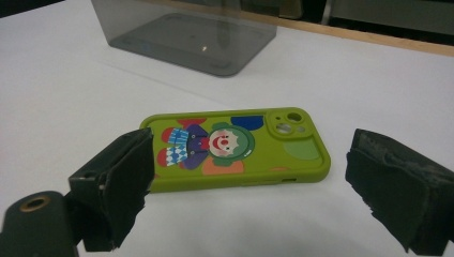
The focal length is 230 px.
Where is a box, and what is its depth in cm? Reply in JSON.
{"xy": [202, 34], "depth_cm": 25.4}
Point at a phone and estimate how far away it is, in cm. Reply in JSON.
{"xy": [246, 147], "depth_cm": 18.5}
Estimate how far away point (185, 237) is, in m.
0.147
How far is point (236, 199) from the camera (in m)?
0.165
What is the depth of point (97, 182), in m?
0.060
